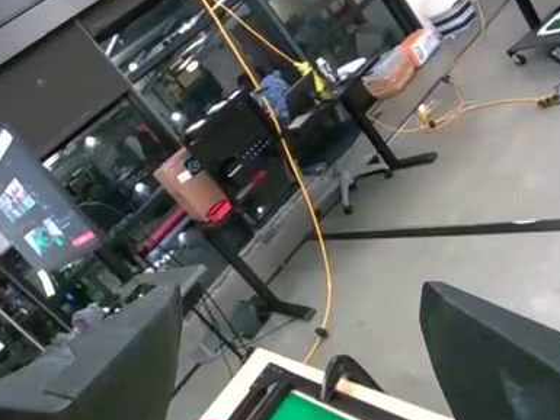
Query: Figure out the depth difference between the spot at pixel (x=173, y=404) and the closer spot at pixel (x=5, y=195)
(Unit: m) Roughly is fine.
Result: 1.5
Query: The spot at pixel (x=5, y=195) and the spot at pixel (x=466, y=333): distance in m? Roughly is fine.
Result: 1.3
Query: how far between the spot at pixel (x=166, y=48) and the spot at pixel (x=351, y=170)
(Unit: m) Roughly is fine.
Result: 1.7
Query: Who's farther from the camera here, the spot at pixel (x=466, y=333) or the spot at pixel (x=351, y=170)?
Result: spot at pixel (x=351, y=170)
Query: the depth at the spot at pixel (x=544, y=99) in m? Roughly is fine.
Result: 2.9
